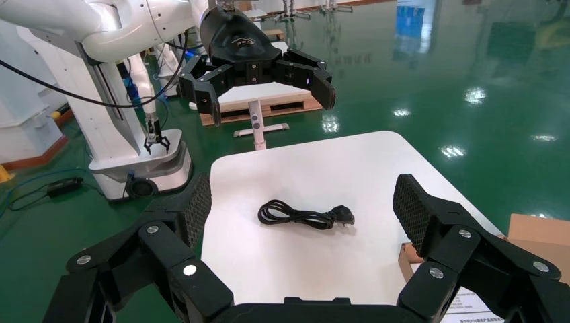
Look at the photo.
Query: Estimate the distance that separates the spot at pixel 372,176 and the spot at pixel 492,247. (Unit: mm) Leave out the unit.
Result: 662
Query: The spot at pixel 372,176 and the spot at pixel 434,278: which of them is farther from the lens?
Result: spot at pixel 372,176
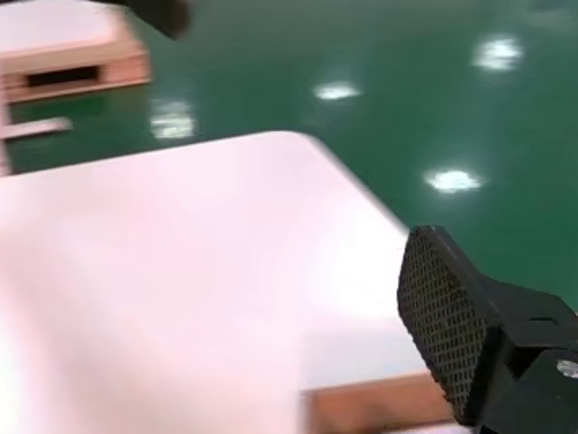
Query: Estimate the distance that separates the spot at pixel 332,232 and the spot at pixel 510,431. (Unit: mm) Leave out the unit.
Result: 702
Query: The spot at pixel 308,203 and the spot at pixel 391,361: which of them is farther from the lens?
Result: spot at pixel 308,203
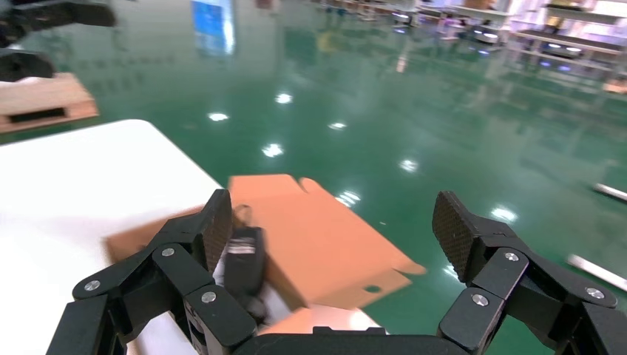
Query: Estimate the distance that separates the spot at pixel 29,278 and the spot at pixel 53,189. (Unit: mm) Leave out the unit.
Result: 205
Query: The spot at pixel 29,278 and the spot at pixel 53,189: which of them is farther from the lens?
Result: spot at pixel 53,189
